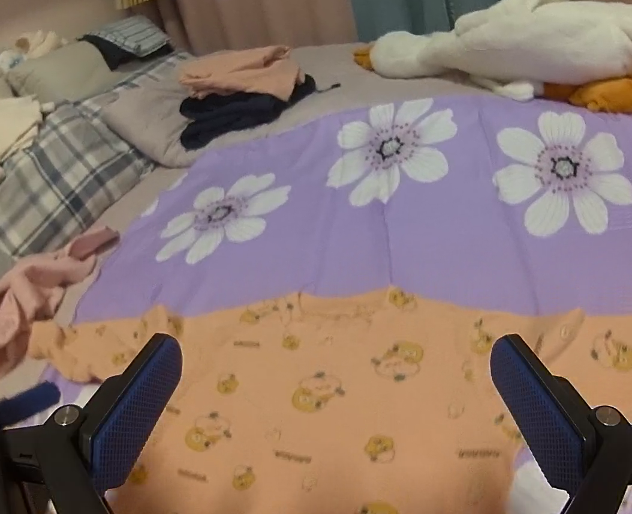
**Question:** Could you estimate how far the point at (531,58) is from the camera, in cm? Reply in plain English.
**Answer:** The distance from the camera to the point at (531,58) is 50.9 cm.

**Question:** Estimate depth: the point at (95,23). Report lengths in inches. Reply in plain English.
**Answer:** Along the camera's viewing axis, the point at (95,23) is 46.9 in out.

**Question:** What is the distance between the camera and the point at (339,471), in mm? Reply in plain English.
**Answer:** The camera is separated from the point at (339,471) by 267 mm.

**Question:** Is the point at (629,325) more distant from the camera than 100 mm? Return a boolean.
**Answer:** true

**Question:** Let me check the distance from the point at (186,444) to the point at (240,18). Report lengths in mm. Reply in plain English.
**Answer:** The point at (186,444) and the point at (240,18) sit about 1575 mm from each other.

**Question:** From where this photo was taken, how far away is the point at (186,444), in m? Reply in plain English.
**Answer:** Seen from the camera, the point at (186,444) lies at a depth of 0.317 m.

